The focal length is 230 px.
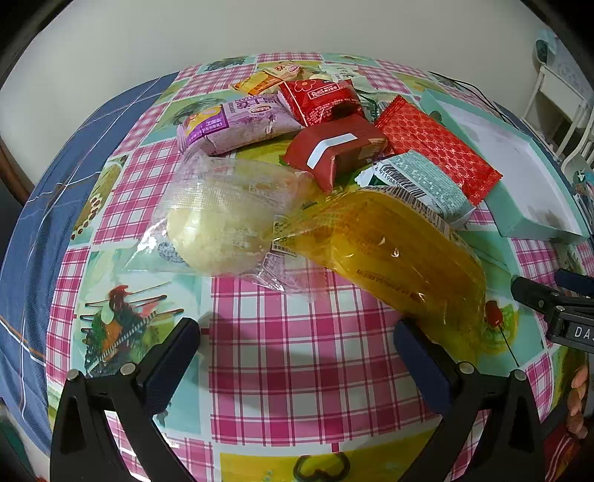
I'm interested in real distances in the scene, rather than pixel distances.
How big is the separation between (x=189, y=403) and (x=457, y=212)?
0.191 metres

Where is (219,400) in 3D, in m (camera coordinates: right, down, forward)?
(-0.038, 0.073, 0.093)

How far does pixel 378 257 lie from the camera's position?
79 millimetres

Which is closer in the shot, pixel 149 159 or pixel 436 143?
pixel 436 143

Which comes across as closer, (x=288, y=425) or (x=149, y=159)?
(x=288, y=425)

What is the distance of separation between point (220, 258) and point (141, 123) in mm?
295

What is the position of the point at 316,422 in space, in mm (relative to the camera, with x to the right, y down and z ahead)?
(10, 80, 87)

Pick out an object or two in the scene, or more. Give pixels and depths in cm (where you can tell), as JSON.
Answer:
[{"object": "clear bun bag", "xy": [222, 222]}, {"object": "snacks", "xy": [315, 174], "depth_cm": 15.0}, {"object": "purple pack", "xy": [238, 124], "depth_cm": 15.2}, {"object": "yellow pack", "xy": [401, 259], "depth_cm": 7.8}]

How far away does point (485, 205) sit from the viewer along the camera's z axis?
6.06 inches

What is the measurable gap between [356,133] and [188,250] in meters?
0.143

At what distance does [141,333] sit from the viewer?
0.108 m

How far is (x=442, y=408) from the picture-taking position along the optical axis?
0.053 metres

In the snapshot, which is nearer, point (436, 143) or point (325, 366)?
point (325, 366)

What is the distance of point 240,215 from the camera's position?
0.094m

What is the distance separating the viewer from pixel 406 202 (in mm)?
86

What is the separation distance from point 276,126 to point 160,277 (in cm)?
14.0

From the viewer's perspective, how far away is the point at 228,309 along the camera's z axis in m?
0.117

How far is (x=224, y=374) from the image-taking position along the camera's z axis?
0.100 m
